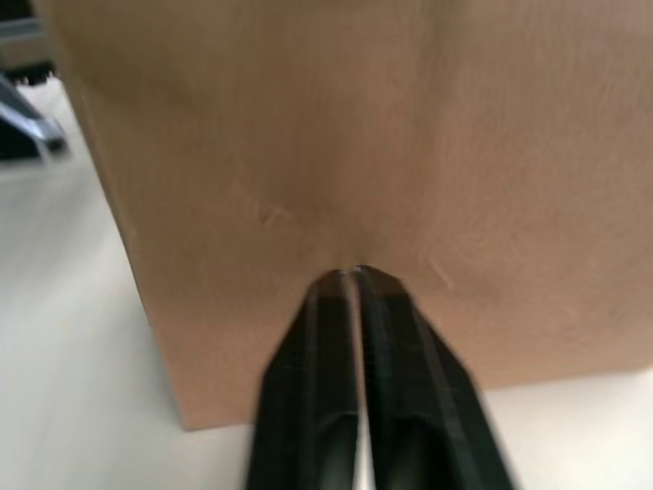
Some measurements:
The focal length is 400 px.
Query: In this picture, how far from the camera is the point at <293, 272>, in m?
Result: The camera is 0.096 m from the point at <293, 272>.
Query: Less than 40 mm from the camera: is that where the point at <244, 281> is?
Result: No.
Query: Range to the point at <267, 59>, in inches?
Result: Depth: 2.6 in.
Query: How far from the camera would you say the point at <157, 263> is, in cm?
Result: The depth is 8.8 cm.
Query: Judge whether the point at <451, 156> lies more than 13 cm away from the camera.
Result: No.
